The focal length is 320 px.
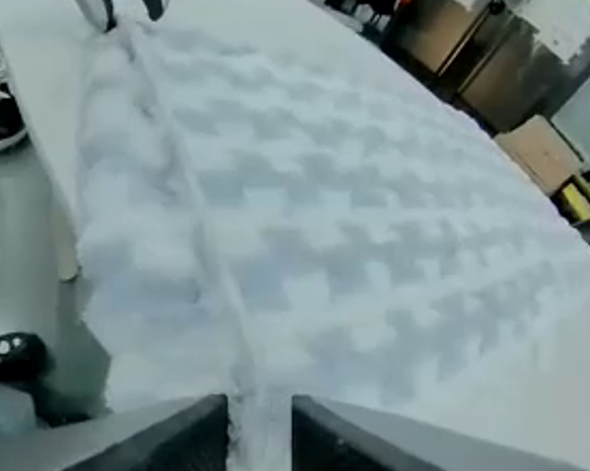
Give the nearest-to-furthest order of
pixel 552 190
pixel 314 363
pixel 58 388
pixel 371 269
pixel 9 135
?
1. pixel 314 363
2. pixel 371 269
3. pixel 58 388
4. pixel 9 135
5. pixel 552 190

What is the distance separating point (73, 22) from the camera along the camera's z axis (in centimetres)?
21.5

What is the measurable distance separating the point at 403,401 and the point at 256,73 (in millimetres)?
245

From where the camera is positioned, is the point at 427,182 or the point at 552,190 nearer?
the point at 427,182

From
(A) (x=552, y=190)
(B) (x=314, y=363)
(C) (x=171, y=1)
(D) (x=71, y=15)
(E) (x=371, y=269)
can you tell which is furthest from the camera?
(A) (x=552, y=190)

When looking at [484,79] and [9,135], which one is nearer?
[9,135]

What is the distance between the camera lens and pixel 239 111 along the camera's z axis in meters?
0.18

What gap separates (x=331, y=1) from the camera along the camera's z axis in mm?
3359

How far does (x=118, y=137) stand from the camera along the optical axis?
13.9 cm

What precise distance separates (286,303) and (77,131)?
14.7cm

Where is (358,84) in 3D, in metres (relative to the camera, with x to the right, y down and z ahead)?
(0.072, -0.166, 0.338)

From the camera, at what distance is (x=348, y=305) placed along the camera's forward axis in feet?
0.45

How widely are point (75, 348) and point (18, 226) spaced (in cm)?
42.5

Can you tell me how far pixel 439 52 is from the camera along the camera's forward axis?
2707mm

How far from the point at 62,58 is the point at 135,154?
5.43 inches

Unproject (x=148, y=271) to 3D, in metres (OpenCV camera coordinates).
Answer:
(-0.056, 0.014, 0.114)

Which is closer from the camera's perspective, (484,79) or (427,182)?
(427,182)

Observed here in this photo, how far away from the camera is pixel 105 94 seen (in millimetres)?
169

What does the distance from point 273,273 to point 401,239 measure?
80 millimetres

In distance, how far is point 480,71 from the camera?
8.215 ft

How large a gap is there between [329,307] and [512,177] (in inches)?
16.41

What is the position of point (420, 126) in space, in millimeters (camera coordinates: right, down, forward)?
(140, -119, 339)

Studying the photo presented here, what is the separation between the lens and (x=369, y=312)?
0.14 m
